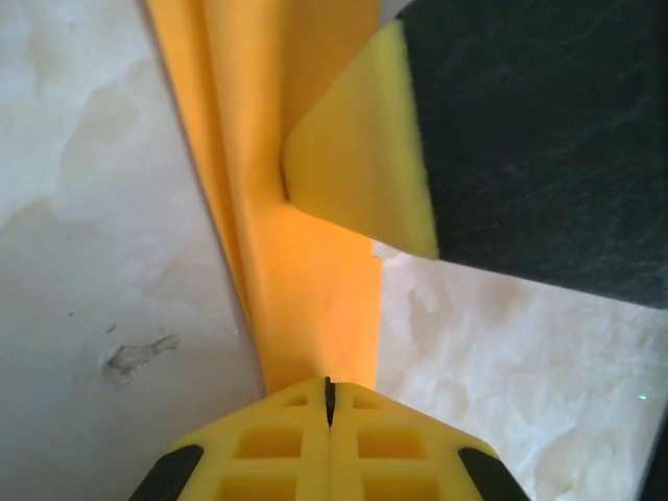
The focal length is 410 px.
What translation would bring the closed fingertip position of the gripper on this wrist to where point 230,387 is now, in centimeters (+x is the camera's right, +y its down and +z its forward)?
(-2.1, -0.7, -0.9)

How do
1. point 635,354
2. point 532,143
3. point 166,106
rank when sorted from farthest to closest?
point 635,354, point 166,106, point 532,143

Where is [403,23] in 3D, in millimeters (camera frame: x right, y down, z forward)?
(11, -32, 57)

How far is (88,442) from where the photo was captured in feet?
0.23

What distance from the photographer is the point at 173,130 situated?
3.14 inches

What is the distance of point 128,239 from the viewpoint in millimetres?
75

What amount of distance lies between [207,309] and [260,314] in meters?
0.01

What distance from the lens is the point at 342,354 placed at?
0.333 ft

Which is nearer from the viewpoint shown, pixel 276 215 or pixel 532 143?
pixel 532 143

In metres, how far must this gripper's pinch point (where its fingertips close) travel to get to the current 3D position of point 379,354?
0.02

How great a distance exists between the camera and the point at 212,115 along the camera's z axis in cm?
8.2

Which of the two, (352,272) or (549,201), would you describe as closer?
(549,201)

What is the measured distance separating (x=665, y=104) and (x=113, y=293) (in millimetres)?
85

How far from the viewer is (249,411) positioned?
76mm

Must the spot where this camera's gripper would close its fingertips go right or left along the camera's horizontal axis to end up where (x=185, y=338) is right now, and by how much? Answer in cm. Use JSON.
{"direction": "left", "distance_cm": 2.9}

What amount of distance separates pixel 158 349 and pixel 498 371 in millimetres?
112

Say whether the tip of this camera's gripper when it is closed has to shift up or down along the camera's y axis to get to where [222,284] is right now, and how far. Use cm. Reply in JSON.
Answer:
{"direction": "up", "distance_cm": 2.8}

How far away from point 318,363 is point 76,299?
5.3 centimetres

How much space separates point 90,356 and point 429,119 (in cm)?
6.8

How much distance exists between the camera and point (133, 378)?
7.4 cm

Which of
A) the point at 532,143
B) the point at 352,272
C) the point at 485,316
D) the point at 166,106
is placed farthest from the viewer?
the point at 485,316

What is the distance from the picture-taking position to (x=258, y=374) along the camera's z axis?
3.49 inches

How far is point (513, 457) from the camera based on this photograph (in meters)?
0.14

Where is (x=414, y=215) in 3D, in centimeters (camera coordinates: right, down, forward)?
(1.3, -0.6, 6.2)

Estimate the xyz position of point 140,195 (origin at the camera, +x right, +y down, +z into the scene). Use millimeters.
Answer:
(-35, -11, 76)

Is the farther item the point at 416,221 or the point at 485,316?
the point at 485,316

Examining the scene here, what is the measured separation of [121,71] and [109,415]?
0.06 metres
